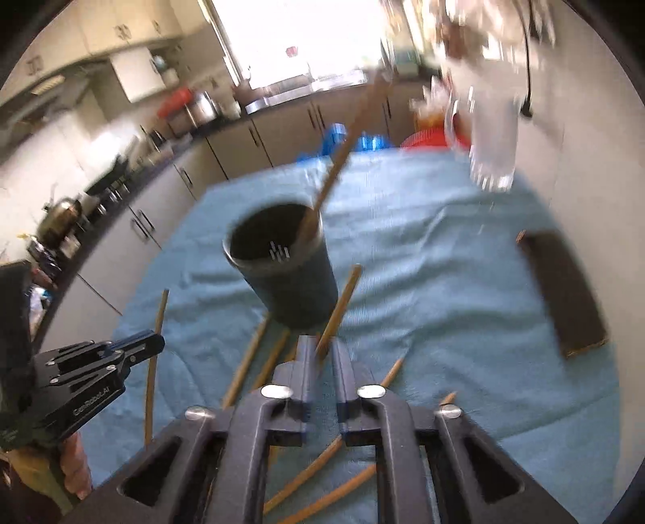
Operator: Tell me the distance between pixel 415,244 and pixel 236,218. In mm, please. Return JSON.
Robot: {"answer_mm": 317}
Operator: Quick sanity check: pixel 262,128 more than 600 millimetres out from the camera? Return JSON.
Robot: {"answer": true}
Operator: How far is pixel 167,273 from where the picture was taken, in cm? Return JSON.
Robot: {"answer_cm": 38.9}
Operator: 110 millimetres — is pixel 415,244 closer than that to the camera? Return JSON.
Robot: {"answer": false}
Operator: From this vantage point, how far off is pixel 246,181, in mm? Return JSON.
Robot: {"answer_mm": 540}
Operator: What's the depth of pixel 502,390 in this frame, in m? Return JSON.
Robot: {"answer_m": 0.149}
